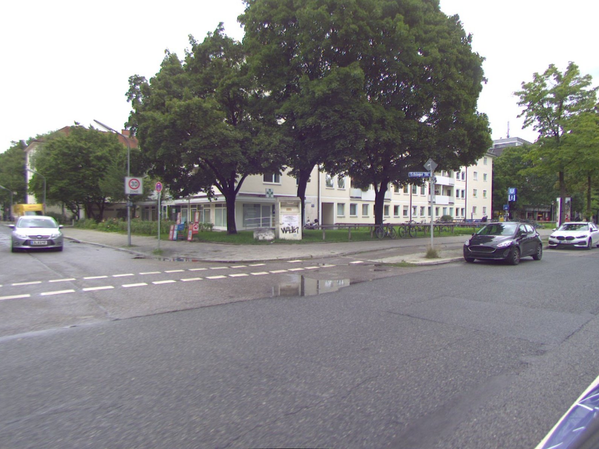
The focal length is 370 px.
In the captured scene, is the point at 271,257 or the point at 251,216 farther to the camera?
the point at 251,216

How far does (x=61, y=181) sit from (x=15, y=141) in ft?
152

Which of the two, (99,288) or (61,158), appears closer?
(99,288)

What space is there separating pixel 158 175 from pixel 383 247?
14551 millimetres

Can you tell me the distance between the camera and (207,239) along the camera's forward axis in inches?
770

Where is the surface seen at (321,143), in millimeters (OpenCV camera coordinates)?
(1002, -3671, 17484)

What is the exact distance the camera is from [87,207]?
48.0m

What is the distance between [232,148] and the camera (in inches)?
658

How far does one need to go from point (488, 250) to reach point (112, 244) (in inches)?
697

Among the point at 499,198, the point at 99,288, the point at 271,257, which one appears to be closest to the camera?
the point at 99,288

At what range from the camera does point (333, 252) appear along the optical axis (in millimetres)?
14924

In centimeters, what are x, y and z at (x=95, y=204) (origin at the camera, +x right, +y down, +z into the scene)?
(-2720, -255, 4892)

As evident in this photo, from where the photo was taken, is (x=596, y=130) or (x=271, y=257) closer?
(x=271, y=257)

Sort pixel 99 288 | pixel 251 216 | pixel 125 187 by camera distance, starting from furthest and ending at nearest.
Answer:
pixel 251 216, pixel 125 187, pixel 99 288

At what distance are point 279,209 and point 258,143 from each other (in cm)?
327

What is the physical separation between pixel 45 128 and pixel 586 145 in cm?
6486

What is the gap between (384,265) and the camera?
1233 cm

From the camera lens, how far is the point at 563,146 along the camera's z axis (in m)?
25.7

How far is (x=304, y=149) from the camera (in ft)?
60.5

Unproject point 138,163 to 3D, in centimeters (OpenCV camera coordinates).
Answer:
(-940, -341, 2142)

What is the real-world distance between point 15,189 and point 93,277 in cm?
8031

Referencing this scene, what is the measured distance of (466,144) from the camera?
19.5 meters

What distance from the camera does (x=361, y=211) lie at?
144 ft
